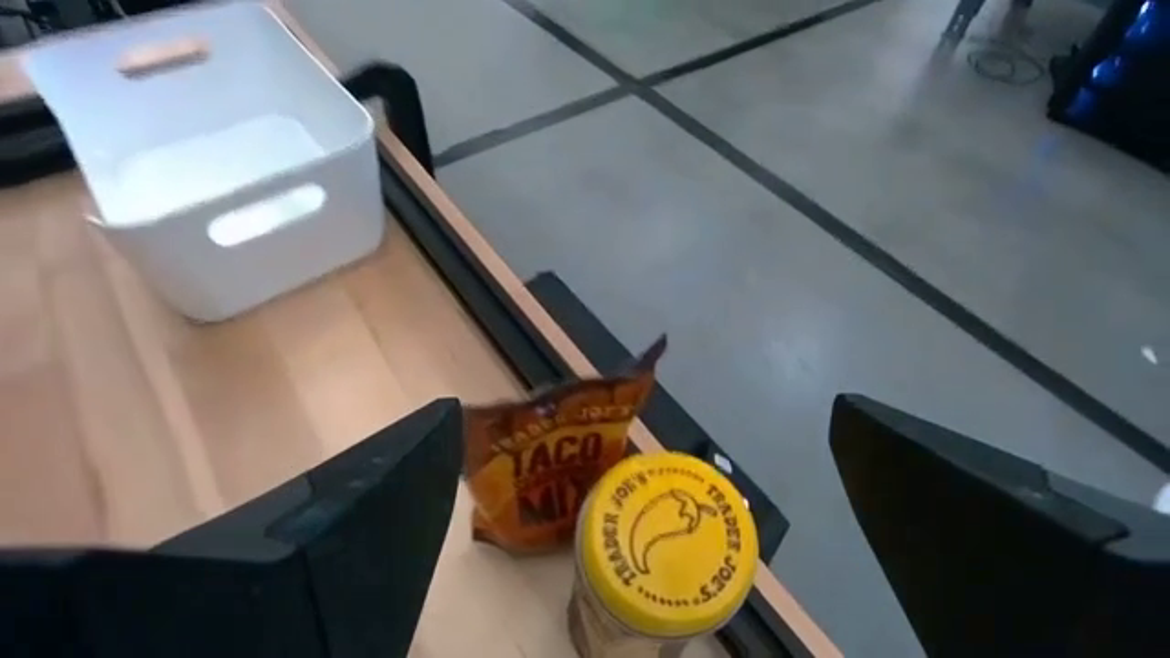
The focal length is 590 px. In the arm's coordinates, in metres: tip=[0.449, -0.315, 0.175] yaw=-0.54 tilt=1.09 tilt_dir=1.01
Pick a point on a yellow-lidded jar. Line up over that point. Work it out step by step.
Yellow-lidded jar: at (666, 536)
Where the gripper would land: (613, 552)
Gap right in the image ≈ 0.015 m
Gap up in the image ≈ 0.004 m
Image right, in the arm's axes = (cos(yaw), sin(yaw)) = (cos(-0.54), sin(-0.54)) = (0.858, -0.514)
Image up, in the arm's axes = (-sin(yaw), cos(yaw)) = (0.514, 0.858)
Move = gap right · image right + gap up · image up = 0.015 · (0.858, -0.514) + 0.004 · (0.514, 0.858) = (0.015, -0.004) m
New position = tip + move = (0.449, -0.315) + (0.015, -0.004) = (0.464, -0.319) m
Distance to move = √(0.015² + (-0.004)²) = 0.016 m
Lined up already (within 0.02 m)? 0.016 < 0.02, so yes
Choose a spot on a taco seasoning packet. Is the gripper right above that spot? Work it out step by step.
Taco seasoning packet: at (547, 456)
Where the gripper would land: (613, 552)
Gap right in the image ≈ -0.019 m
Gap up in the image ≈ 0.043 m
Image right, in the arm's axes = (cos(yaw), sin(yaw)) = (cos(-0.54), sin(-0.54)) = (0.858, -0.514)
Image up, in the arm's axes = (-sin(yaw), cos(yaw)) = (0.514, 0.858)
Move = gap right · image right + gap up · image up = -0.019 · (0.858, -0.514) + 0.043 · (0.514, 0.858) = (0.006, 0.047) m
New position = tip + move = (0.449, -0.315) + (0.006, 0.047) = (0.455, -0.268) m
Distance to move = √(0.006² + 0.047²) = 0.047 m
Lined up (within 0.02 m)? 0.047 ≥ 0.02, so no
